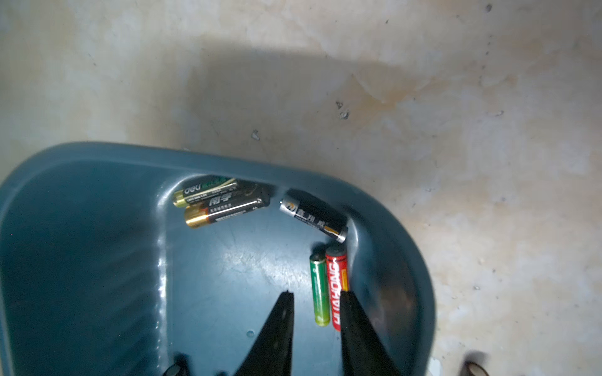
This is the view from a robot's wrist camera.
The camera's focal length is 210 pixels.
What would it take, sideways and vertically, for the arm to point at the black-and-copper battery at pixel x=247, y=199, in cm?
3.9 centimeters left, then 2.7 centimeters up
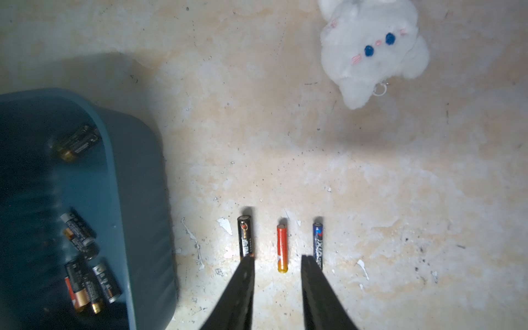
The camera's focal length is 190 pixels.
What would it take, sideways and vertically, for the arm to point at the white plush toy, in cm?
7.0 centimeters right, then 9.7 centimeters up
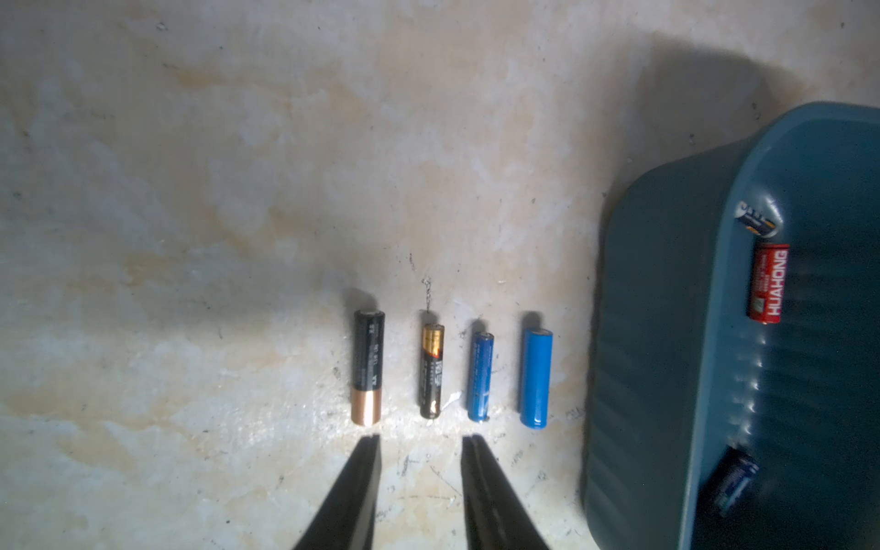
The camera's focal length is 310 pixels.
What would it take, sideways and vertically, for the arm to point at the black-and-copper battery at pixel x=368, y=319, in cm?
2.7 centimeters left, then 1.2 centimeters up
